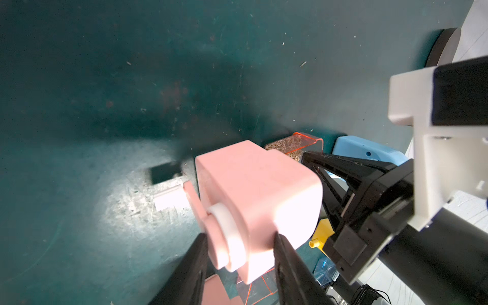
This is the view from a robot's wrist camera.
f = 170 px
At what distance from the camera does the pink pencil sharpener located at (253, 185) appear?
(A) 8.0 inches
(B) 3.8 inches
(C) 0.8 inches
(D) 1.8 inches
B
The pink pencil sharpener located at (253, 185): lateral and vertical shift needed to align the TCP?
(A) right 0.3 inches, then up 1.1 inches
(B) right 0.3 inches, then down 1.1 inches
A
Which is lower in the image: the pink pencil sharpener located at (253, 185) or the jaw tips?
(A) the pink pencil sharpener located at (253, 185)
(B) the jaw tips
B
